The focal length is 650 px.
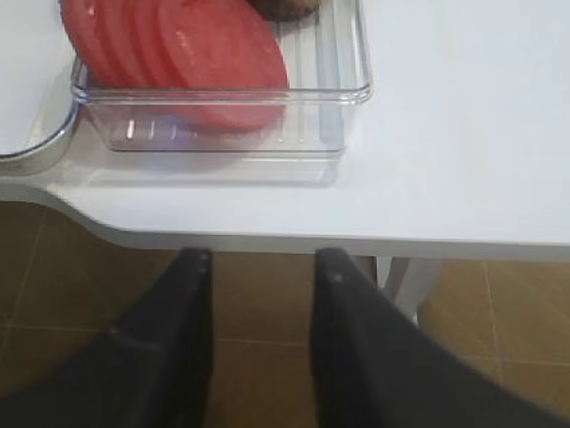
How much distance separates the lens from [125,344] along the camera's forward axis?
0.08 meters

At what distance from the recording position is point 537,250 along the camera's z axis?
1.009 ft

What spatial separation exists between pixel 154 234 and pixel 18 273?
1.02 meters

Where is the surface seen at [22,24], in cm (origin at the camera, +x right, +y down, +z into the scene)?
(-15.0, -10.8, 36.3)

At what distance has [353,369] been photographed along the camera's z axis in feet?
0.27

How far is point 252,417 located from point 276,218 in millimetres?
886

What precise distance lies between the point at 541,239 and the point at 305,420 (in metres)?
0.89

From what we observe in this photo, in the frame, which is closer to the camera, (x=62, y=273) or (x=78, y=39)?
(x=78, y=39)

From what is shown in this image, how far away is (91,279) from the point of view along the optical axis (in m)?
1.22

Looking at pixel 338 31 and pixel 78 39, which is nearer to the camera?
pixel 78 39

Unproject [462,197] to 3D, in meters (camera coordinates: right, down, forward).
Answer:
(0.084, -0.008, 0.315)

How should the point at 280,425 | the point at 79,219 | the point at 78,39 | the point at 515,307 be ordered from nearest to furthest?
the point at 78,39 → the point at 79,219 → the point at 280,425 → the point at 515,307

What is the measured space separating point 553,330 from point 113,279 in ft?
2.59

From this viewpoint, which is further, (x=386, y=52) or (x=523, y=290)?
(x=523, y=290)

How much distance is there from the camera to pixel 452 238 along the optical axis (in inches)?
11.94

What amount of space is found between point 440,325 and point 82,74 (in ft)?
3.27

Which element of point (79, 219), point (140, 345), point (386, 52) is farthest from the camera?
point (386, 52)

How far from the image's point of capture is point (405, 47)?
365 millimetres

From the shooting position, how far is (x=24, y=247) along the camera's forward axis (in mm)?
1247

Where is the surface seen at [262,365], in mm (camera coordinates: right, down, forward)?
(-40, 263, 1166)

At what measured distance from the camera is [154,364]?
7.8 cm

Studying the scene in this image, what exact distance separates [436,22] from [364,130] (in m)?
0.09

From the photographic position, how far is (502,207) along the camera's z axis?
0.31 meters
